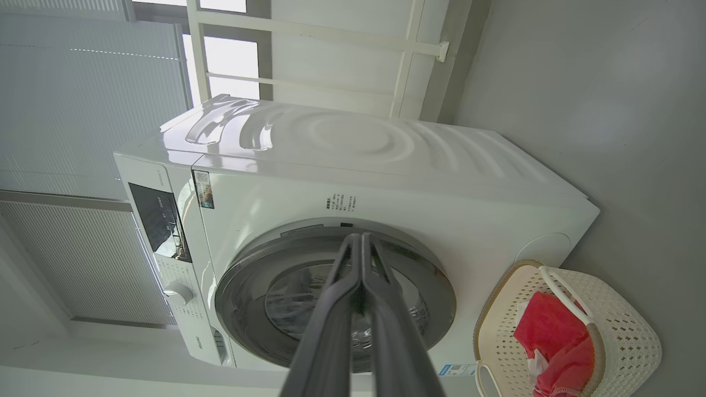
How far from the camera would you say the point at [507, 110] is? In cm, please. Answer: Looks like 82.2 cm.
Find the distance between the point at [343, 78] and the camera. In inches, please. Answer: That's 45.3 in.
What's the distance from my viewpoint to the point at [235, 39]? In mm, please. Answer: Looks like 1074 mm.
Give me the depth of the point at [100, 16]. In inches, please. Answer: About 41.9 in.
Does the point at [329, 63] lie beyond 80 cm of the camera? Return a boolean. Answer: true
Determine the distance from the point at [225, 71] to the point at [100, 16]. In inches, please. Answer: Estimated: 22.2 in.
